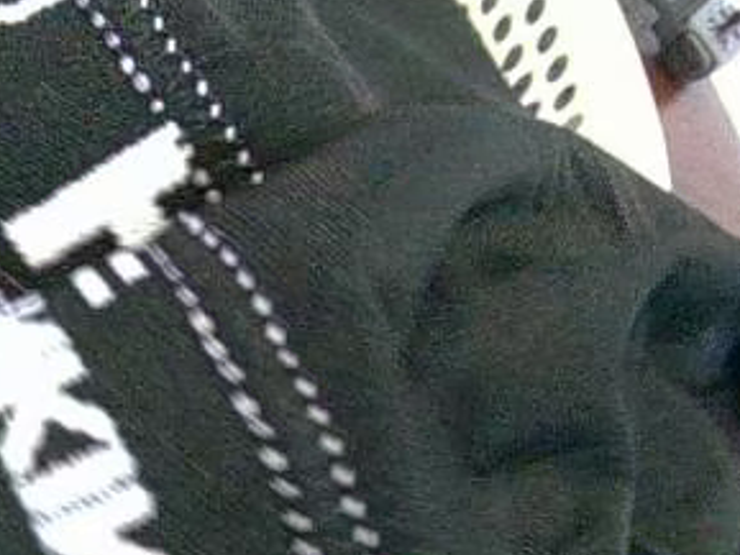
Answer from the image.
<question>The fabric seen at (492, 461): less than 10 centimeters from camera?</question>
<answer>yes</answer>
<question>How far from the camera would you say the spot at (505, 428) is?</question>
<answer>8.3 centimeters</answer>
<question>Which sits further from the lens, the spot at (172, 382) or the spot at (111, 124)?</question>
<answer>the spot at (111, 124)</answer>
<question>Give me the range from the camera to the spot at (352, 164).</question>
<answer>8.1 centimeters</answer>
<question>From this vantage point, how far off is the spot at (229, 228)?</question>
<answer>7.4 centimeters</answer>
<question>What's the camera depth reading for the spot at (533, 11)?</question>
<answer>34.6 centimeters</answer>
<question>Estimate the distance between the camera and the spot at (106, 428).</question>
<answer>6.7 centimeters</answer>
